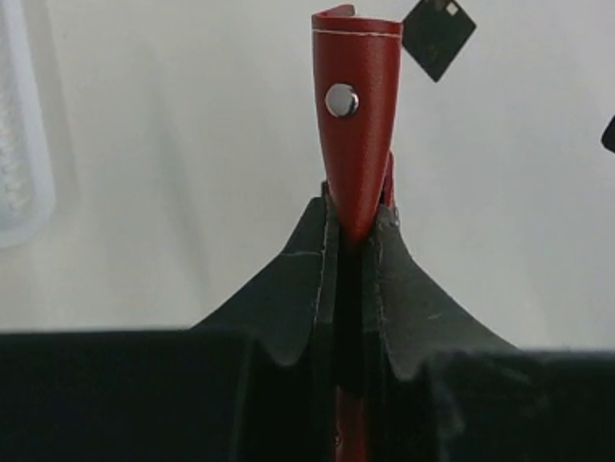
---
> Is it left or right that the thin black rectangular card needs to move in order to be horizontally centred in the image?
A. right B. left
B. left
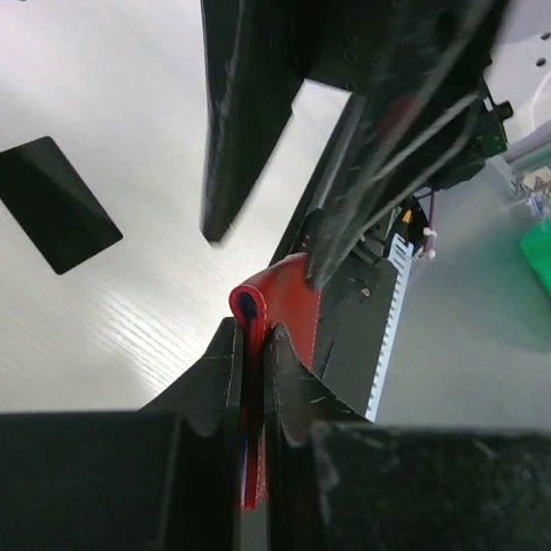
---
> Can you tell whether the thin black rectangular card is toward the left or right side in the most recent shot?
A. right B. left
B. left
